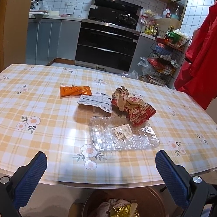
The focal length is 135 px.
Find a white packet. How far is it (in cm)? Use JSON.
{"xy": [95, 102], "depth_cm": 41.2}
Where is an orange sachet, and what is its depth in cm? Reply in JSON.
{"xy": [75, 90], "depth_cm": 47.3}
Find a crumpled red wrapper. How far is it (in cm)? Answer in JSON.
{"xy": [134, 105], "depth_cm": 38.8}
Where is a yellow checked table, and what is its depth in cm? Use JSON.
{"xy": [13, 120], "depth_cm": 31.6}
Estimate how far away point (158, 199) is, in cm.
33.4
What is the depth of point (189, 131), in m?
0.454
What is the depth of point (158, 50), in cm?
137.5
